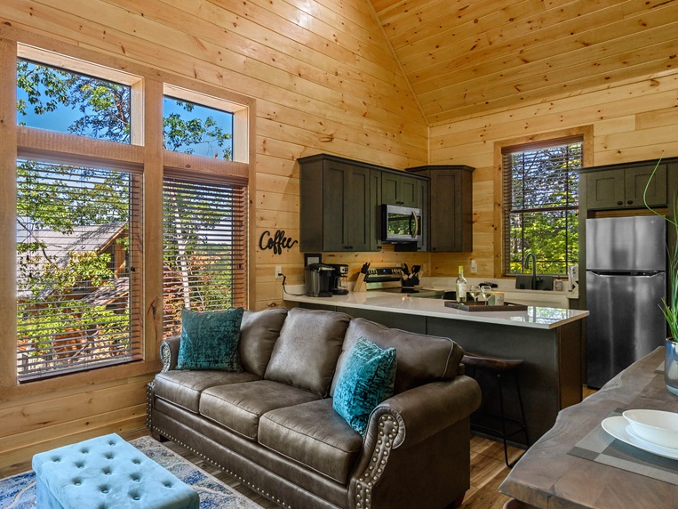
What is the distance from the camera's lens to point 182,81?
3.79m

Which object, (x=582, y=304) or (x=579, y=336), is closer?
(x=579, y=336)

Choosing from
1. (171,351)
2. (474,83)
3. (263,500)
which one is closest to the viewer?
(263,500)

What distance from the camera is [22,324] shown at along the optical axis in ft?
9.36

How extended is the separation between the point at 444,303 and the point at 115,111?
320 centimetres

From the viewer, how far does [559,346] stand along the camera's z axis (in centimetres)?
341

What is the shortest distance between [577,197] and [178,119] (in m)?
4.59

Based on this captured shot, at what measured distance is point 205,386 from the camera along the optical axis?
295 cm

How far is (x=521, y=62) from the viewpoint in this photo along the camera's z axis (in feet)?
18.9

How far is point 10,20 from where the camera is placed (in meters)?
2.77

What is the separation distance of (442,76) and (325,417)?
5108mm

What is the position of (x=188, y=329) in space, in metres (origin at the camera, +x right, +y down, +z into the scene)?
(-1.13, 0.56, 3.36)

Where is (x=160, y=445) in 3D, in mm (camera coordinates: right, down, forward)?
(-1290, 1369, 3189)

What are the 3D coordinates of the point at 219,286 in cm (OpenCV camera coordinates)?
(-110, 30, 414)

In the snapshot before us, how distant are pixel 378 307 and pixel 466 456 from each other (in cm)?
155

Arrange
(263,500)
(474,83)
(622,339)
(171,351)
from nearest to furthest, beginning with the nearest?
(263,500) < (171,351) < (622,339) < (474,83)

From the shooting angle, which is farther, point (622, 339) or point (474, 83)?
point (474, 83)

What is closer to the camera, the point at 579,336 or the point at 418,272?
the point at 579,336

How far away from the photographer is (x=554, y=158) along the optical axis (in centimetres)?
614

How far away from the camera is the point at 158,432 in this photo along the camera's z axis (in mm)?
3266

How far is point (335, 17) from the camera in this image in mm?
5336

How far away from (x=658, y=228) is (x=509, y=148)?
208cm

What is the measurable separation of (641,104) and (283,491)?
5.41 meters
